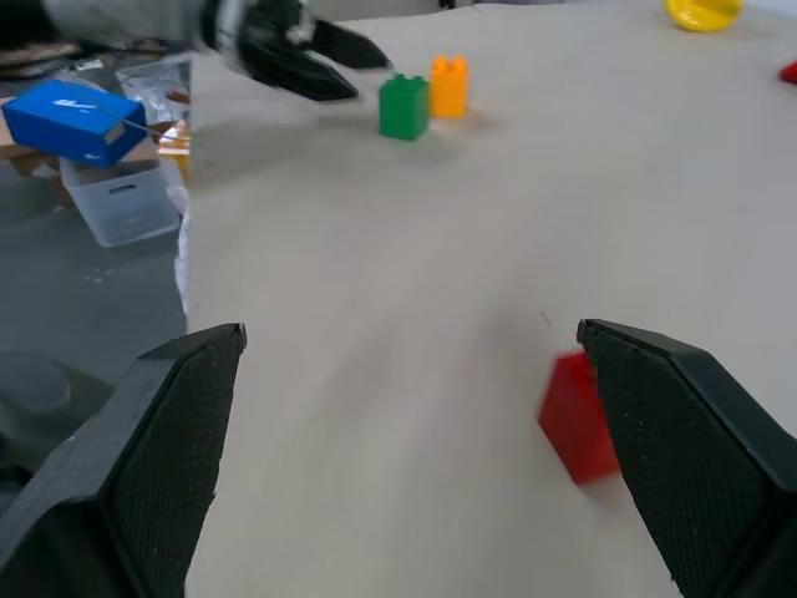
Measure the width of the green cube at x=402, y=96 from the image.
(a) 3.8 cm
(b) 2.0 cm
(a)
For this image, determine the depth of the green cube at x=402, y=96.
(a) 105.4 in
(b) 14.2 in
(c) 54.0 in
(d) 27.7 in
(b)
